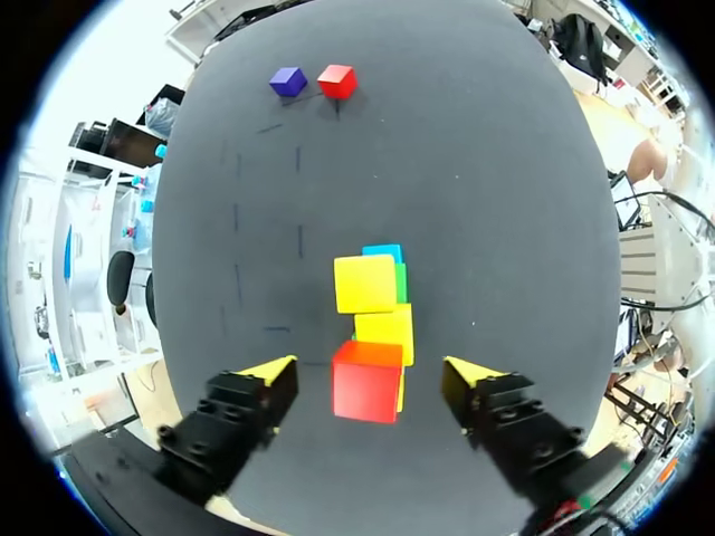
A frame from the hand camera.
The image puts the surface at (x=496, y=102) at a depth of 19 cm.
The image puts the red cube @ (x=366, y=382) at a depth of 9 cm.
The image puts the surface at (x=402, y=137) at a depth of 20 cm.
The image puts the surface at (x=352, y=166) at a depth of 21 cm.
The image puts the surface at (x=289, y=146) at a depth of 22 cm.
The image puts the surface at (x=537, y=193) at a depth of 18 cm.
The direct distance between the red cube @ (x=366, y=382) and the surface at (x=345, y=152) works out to 21 cm.
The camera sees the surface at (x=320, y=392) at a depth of 22 cm.
